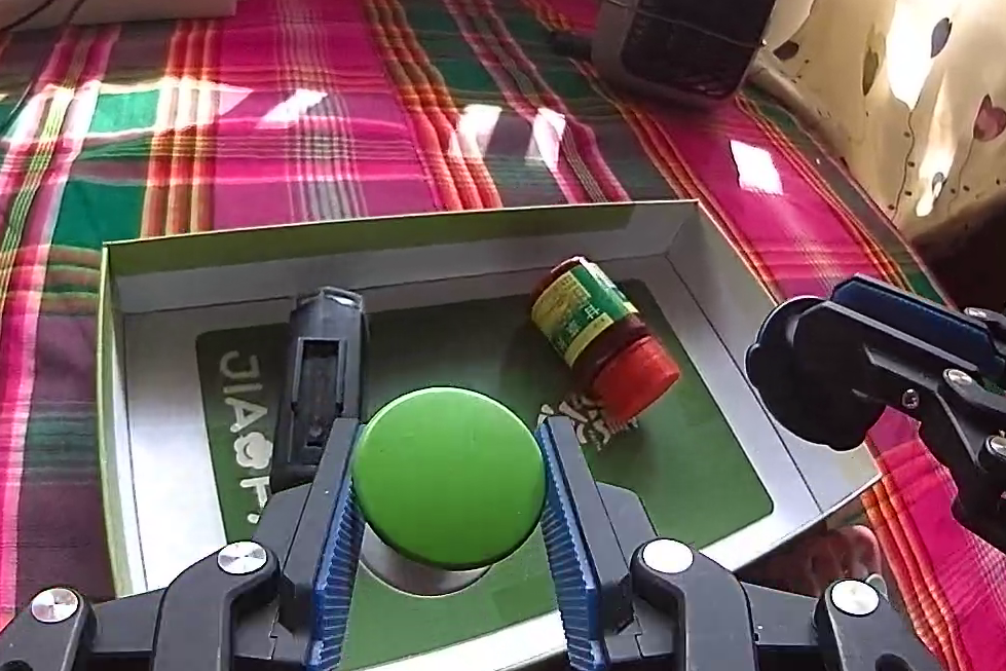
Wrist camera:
**Question:** Any idea which is longer in real life, the red-capped bottle at (603, 336) or the small heater at (691, 7)?
**Answer:** the small heater

**Question:** For a robot that picked up the black disc at (809, 398), which way would it carry it to reach the red-capped bottle at (603, 336), left or right in the frame?
**Answer:** left

**Question:** The round green-lidded tin at (449, 480) is the target. Which way does the small heater at (691, 7) have to move in the image to reach it, right or left?
**Answer:** left

**Question:** Assuming the round green-lidded tin at (449, 480) stays put, should the red-capped bottle at (603, 336) be carried down or up in the picture to reach it?
**Answer:** down

